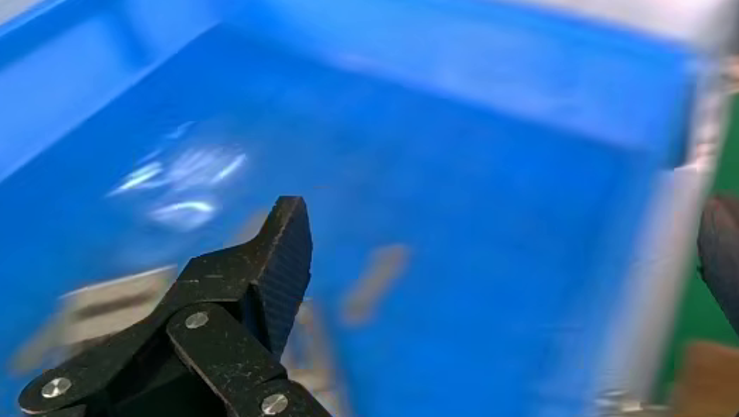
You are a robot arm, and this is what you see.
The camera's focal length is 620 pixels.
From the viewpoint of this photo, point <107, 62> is 15.8 inches away.
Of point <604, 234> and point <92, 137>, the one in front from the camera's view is point <604, 234>.
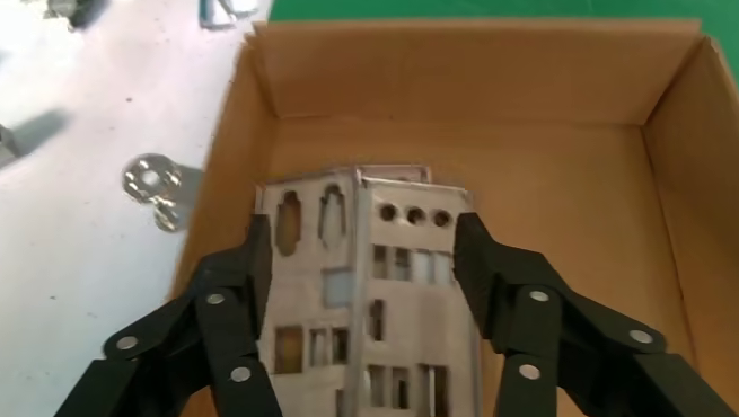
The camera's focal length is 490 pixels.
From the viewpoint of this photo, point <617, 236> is 8.2 inches away.
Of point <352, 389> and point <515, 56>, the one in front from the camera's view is point <352, 389>.
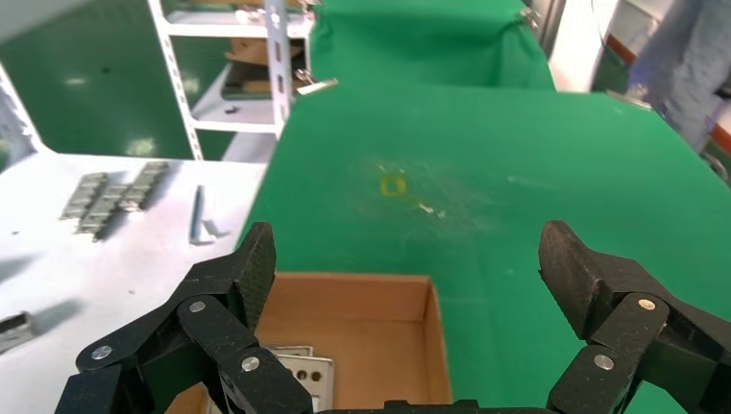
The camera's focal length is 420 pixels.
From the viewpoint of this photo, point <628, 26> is 131.7 inches away.
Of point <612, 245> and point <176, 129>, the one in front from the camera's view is point <612, 245>.
